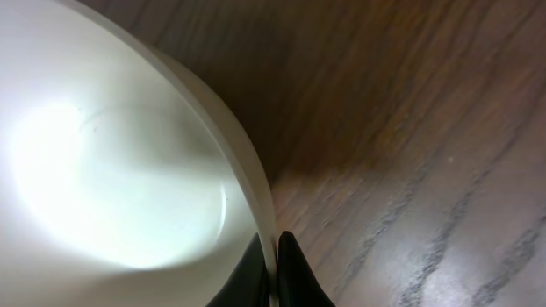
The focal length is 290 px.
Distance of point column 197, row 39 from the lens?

13.3 centimetres

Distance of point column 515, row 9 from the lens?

9.7 centimetres

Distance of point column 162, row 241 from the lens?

14.5 centimetres

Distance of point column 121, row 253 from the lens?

14.8 centimetres

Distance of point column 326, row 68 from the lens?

11.8 centimetres

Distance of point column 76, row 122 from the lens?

13.3 centimetres

